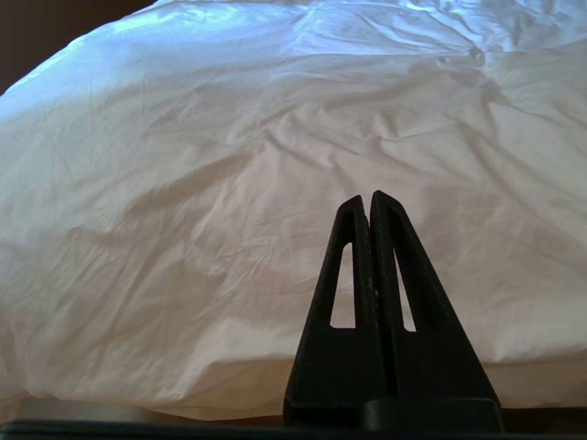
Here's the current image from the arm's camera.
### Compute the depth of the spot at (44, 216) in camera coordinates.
38.2 cm

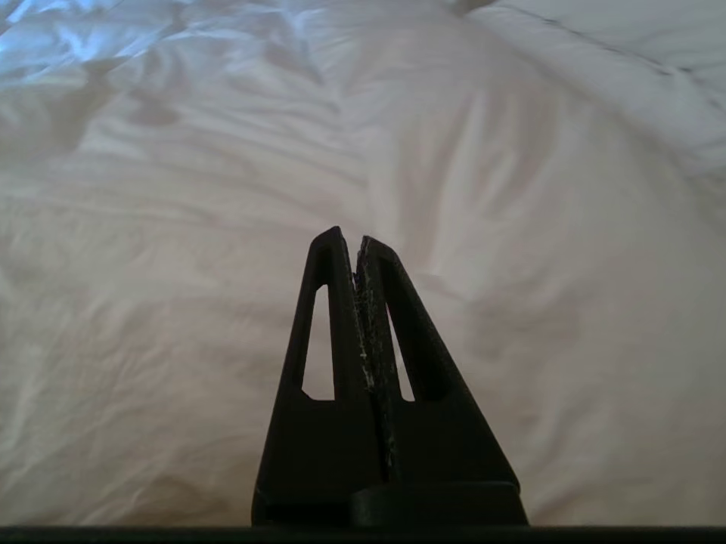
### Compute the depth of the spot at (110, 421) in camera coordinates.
30.9 cm

